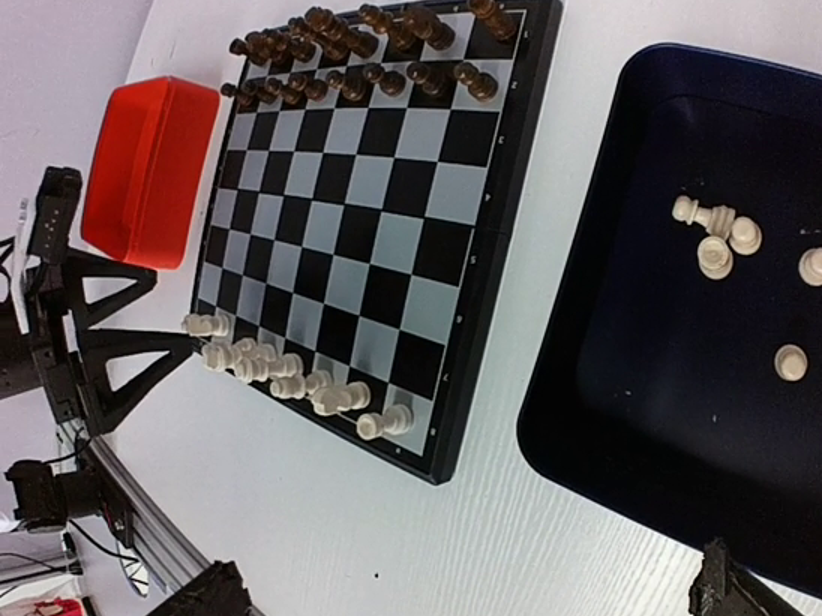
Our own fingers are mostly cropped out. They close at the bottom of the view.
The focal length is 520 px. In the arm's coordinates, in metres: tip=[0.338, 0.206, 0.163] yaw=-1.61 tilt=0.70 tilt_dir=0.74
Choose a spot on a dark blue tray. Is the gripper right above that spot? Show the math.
Dark blue tray: pixel (662, 414)
Where the gripper would land: (639, 446)
Offset right in the image ~ 0.010 m
Offset up in the image ~ 0.015 m
Image right, in the arm's axes = (cos(yaw), sin(yaw)) = (cos(-1.61), sin(-1.61)) = (-0.039, -0.999)
Image up, in the arm's axes = (-sin(yaw), cos(yaw)) = (0.999, -0.039)
Move = offset right * image right + offset up * image up = 0.010 * (-0.039, -0.999) + 0.015 * (0.999, -0.039) = (0.015, -0.011) m
Target = tip + move = (0.338, 0.206) + (0.015, -0.011) = (0.353, 0.195) m
Length of the move = sqrt(0.015**2 + (-0.011)**2) = 0.019 m
Lined up (within 0.02 m)? 0.019 < 0.02, so yes
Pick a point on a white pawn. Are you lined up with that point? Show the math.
White pawn: pixel (395, 421)
Where the gripper would land: (639, 446)
Offset right in the image ~ -0.126 m
Offset up in the image ~ 0.009 m
Image right, in the arm's axes = (cos(yaw), sin(yaw)) = (cos(-1.61), sin(-1.61)) = (-0.039, -0.999)
Image up, in the arm's axes = (-sin(yaw), cos(yaw)) = (0.999, -0.039)
Move = offset right * image right + offset up * image up = -0.126 * (-0.039, -0.999) + 0.009 * (0.999, -0.039) = (0.014, 0.126) m
Target = tip + move = (0.338, 0.206) + (0.014, 0.126) = (0.352, 0.332) m
Length of the move = sqrt(0.014**2 + 0.126**2) = 0.127 m
Lined up (within 0.02 m)? 0.127 >= 0.02, so no
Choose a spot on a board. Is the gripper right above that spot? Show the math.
Board: pixel (357, 227)
Where the gripper would land: (639, 446)
Offset right in the image ~ -0.161 m
Offset up in the image ~ 0.123 m
Image right, in the arm's axes = (cos(yaw), sin(yaw)) = (cos(-1.61), sin(-1.61)) = (-0.039, -0.999)
Image up, in the arm's axes = (-sin(yaw), cos(yaw)) = (0.999, -0.039)
Move = offset right * image right + offset up * image up = -0.161 * (-0.039, -0.999) + 0.123 * (0.999, -0.039) = (0.129, 0.156) m
Target = tip + move = (0.338, 0.206) + (0.129, 0.156) = (0.467, 0.362) m
Length of the move = sqrt(0.129**2 + 0.156**2) = 0.202 m
Lined up (within 0.02 m)? 0.202 >= 0.02, so no
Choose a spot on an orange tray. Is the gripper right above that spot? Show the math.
Orange tray: pixel (147, 215)
Where the gripper would land: (639, 446)
Offset right in the image ~ -0.397 m
Offset up in the image ~ 0.171 m
Image right, in the arm's axes = (cos(yaw), sin(yaw)) = (cos(-1.61), sin(-1.61)) = (-0.039, -0.999)
Image up, in the arm's axes = (-sin(yaw), cos(yaw)) = (0.999, -0.039)
Move = offset right * image right + offset up * image up = -0.397 * (-0.039, -0.999) + 0.171 * (0.999, -0.039) = (0.186, 0.390) m
Target = tip + move = (0.338, 0.206) + (0.186, 0.390) = (0.524, 0.596) m
Length of the move = sqrt(0.186**2 + 0.390**2) = 0.432 m
Lined up (within 0.02 m)? 0.432 >= 0.02, so no
